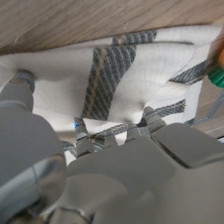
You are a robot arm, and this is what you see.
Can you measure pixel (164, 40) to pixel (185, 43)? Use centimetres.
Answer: 2.5
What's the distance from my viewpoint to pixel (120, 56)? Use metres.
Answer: 0.144
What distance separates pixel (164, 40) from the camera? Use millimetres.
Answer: 152
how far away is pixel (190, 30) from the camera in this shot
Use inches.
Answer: 6.1
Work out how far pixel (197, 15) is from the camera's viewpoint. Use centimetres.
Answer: 14.9
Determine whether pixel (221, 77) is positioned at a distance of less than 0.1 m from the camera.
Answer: nope
